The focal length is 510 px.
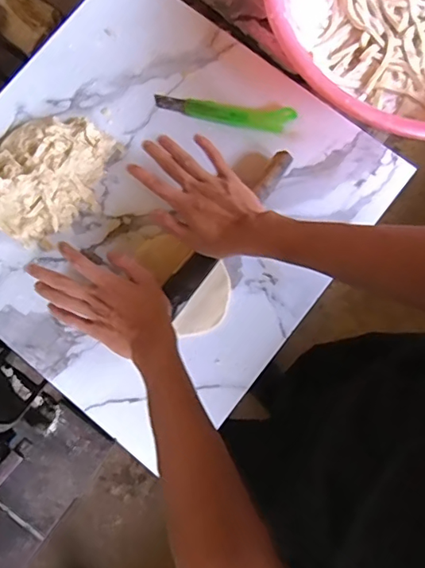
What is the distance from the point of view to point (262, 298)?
0.632 m

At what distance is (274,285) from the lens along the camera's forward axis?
24.95 inches

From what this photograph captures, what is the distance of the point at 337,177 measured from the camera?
2.147ft

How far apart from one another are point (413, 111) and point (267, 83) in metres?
0.199

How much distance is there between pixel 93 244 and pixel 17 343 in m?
0.151

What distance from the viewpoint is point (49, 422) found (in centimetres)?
82.5

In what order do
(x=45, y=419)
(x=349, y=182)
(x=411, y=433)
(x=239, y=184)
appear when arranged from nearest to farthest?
(x=411, y=433)
(x=239, y=184)
(x=349, y=182)
(x=45, y=419)

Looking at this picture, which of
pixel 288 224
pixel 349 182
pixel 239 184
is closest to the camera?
pixel 288 224

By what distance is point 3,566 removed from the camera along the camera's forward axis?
2.624ft

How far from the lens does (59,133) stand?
2.058ft

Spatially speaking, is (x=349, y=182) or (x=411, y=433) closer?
(x=411, y=433)

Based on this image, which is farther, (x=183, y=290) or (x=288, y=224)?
(x=183, y=290)

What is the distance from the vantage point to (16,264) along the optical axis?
2.079 feet

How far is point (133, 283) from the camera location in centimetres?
57.1

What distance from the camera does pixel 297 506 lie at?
0.546 metres

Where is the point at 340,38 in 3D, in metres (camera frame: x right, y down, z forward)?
(0.176, -0.339, 0.677)

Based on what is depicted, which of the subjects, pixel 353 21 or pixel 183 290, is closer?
pixel 183 290

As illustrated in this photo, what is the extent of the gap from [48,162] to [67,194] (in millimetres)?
46

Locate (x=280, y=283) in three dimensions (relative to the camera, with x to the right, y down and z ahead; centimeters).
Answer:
(8.4, -0.3, 63.4)

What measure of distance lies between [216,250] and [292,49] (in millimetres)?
250

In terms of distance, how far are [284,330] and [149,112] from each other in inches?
13.13

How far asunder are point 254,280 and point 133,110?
0.278 m

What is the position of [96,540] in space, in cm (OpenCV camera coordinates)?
(-30.9, 67.0, 139.0)
